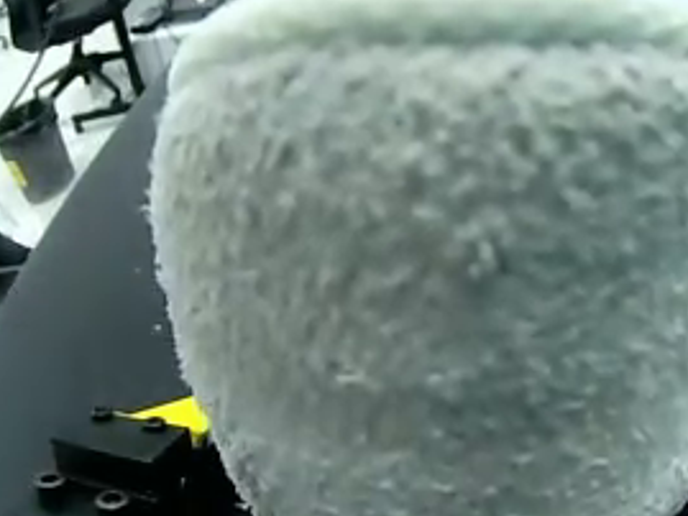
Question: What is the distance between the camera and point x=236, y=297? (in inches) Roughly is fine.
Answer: 2 inches

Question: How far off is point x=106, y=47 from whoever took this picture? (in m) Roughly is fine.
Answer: 2.26 metres

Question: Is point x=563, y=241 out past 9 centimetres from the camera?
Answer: no

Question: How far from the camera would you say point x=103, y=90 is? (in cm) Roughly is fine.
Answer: 213 centimetres

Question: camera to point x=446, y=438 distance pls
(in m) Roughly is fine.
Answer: 0.05 metres

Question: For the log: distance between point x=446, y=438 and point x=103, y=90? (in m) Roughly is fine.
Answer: 2.46 metres

